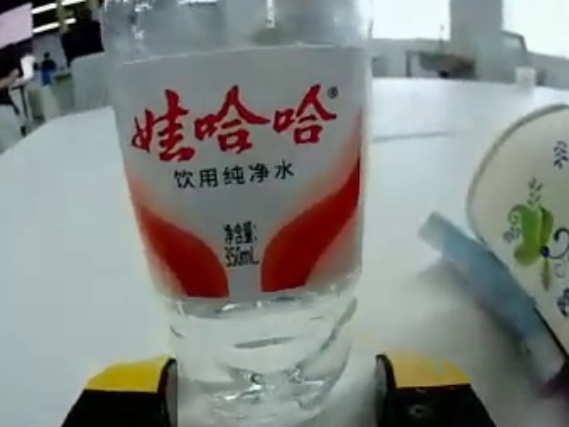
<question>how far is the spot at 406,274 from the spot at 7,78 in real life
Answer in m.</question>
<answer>The spot at 7,78 and the spot at 406,274 are 2.507 meters apart.</answer>
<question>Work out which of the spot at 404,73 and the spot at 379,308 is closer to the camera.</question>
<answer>Out of the spot at 404,73 and the spot at 379,308, closest to the camera is the spot at 379,308.</answer>
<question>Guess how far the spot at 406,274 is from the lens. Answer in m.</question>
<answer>From the viewpoint of this photo, the spot at 406,274 is 0.178 meters away.</answer>
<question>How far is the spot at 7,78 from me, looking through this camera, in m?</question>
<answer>Measured from the camera, the spot at 7,78 is 1.657 meters away.</answer>
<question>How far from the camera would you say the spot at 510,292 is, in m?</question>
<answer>The camera depth at the spot at 510,292 is 0.123 meters.</answer>
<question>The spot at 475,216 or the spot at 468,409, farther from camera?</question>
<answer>Between the spot at 475,216 and the spot at 468,409, the object deeper in the scene is the spot at 475,216.</answer>
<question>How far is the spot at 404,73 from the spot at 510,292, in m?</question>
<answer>Going straight from the spot at 404,73 to the spot at 510,292 covers 3.218 meters.</answer>
